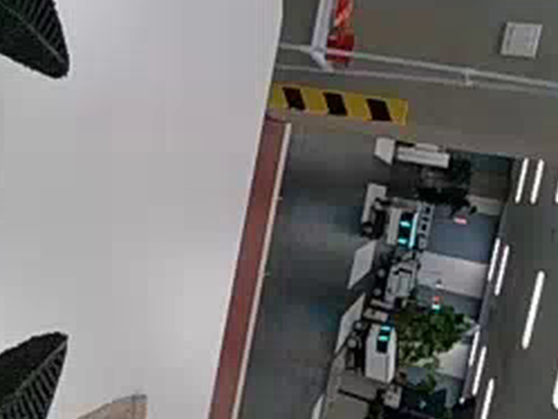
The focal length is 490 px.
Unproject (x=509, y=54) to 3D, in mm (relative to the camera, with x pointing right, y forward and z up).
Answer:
(885, 1874, 595)

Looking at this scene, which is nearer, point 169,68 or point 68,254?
point 68,254

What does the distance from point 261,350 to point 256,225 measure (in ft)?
3.506

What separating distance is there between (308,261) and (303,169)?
1.019 metres

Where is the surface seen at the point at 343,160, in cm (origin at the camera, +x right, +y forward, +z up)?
(64.7, 489.9, 49.6)

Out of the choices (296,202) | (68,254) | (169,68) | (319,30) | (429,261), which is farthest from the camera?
(429,261)

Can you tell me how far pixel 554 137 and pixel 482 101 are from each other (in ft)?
0.950

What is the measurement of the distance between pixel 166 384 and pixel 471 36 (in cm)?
190.2

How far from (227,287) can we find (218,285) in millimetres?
25

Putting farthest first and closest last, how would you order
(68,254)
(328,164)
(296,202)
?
(328,164) > (296,202) > (68,254)

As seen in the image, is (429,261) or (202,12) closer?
(202,12)

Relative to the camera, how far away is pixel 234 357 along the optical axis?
118.46 inches

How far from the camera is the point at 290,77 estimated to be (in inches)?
84.04

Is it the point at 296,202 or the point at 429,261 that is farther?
the point at 429,261

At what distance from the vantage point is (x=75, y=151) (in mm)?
294

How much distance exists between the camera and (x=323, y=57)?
1865 millimetres

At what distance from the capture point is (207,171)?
46.0cm

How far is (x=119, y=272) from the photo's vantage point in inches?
14.29

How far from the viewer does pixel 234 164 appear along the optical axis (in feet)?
1.688

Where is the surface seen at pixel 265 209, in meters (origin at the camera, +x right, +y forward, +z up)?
(-0.087, 3.023, 0.001)

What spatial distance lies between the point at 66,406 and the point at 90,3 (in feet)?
0.884

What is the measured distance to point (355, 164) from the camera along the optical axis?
5420 millimetres

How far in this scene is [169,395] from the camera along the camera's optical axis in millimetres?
478
